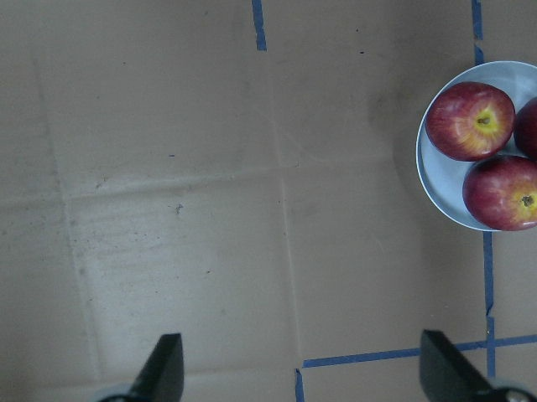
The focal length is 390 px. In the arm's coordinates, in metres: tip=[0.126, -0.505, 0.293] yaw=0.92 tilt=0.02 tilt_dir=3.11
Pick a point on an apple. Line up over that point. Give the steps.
Apple: at (471, 117)
Where the gripper would land: (285, 232)
Gap right in the picture ≈ 0.175 m
Gap up in the picture ≈ 0.118 m
Picture right, in the arm's axes = (cos(yaw), sin(yaw)) = (cos(0.92), sin(0.92)) = (0.606, 0.796)
Picture up, in the arm's axes = (-sin(yaw), cos(yaw)) = (-0.796, 0.606)
Move = gap right * picture right + gap up * picture up = 0.175 * (0.606, 0.796) + 0.118 * (-0.796, 0.606) = (0.012, 0.211) m
New position = tip + move = (0.126, -0.505) + (0.012, 0.211) = (0.138, -0.294) m
Distance to move = sqrt(0.012^2 + 0.211^2) = 0.211 m
Lined up to begin with (within 0.02 m)? 0.211 >= 0.02, so no
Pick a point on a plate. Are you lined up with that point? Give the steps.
Plate: at (442, 175)
Where the gripper would land: (285, 232)
Gap right in the picture ≈ 0.178 m
Gap up in the picture ≈ 0.063 m
Picture right, in the arm's axes = (cos(yaw), sin(yaw)) = (cos(0.92), sin(0.92)) = (0.606, 0.796)
Picture up, in the arm's axes = (-sin(yaw), cos(yaw)) = (-0.796, 0.606)
Move = gap right * picture right + gap up * picture up = 0.178 * (0.606, 0.796) + 0.063 * (-0.796, 0.606) = (0.058, 0.180) m
New position = tip + move = (0.126, -0.505) + (0.058, 0.180) = (0.184, -0.325) m
Distance to move = sqrt(0.058^2 + 0.180^2) = 0.189 m
Lined up (within 0.02 m)? 0.189 >= 0.02, so no
